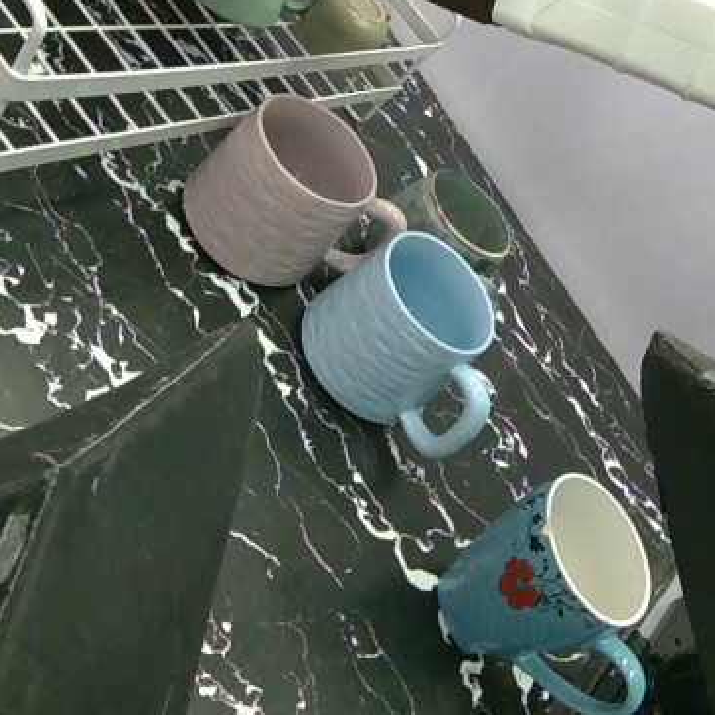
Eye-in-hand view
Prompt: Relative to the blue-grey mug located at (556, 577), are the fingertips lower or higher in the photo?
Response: higher

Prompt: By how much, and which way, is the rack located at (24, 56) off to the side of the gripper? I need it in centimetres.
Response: 17.9 centimeters to the left

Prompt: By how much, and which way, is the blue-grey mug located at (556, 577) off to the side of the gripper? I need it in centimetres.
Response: 5.1 centimeters to the right

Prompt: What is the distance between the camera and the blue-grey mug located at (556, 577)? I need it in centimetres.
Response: 38.0 centimeters

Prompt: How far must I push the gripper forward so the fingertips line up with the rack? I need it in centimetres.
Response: 18.4 centimeters

